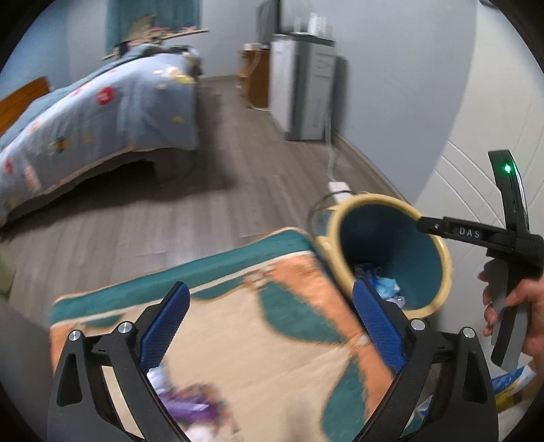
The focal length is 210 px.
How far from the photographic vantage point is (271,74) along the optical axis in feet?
3.48

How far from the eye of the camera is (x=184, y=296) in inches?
4.01

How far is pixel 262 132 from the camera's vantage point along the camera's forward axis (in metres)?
1.17

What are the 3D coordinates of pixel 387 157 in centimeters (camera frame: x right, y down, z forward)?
(47.6, -27.8, 74.9)

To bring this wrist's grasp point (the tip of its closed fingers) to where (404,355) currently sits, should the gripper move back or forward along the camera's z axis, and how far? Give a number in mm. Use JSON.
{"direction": "back", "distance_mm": 76}

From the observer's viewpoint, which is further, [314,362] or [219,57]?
[219,57]

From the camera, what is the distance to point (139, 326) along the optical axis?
0.218 feet

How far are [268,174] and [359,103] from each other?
564 mm

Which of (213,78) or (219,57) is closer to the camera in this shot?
(219,57)

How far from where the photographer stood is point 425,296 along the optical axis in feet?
1.00

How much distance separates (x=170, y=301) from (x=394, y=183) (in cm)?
87.7

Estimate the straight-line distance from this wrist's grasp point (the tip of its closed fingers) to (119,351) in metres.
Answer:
0.10

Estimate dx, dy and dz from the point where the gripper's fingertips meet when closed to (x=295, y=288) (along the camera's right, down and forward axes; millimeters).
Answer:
(33, 55, 151)

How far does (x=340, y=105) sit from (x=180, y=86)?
81.9cm

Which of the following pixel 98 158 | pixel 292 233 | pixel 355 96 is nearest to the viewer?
pixel 292 233

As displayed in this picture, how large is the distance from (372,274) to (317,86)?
3.022 feet

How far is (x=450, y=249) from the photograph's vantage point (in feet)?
1.26

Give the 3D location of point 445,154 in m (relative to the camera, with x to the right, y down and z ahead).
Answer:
(0.418, -0.170, 0.355)

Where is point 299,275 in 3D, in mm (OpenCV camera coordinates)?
(38, 74, 294)

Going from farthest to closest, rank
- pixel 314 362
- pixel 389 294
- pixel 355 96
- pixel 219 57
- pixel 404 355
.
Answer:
pixel 219 57, pixel 355 96, pixel 389 294, pixel 314 362, pixel 404 355

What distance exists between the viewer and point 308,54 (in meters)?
0.74

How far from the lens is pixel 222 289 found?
0.28 m

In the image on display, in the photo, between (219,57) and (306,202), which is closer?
(306,202)

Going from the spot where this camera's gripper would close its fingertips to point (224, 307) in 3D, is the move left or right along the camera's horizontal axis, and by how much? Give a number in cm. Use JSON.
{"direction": "left", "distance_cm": 6.5}

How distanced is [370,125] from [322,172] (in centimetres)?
32.1

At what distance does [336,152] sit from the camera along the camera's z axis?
1.05 metres

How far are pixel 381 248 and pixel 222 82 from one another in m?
2.95
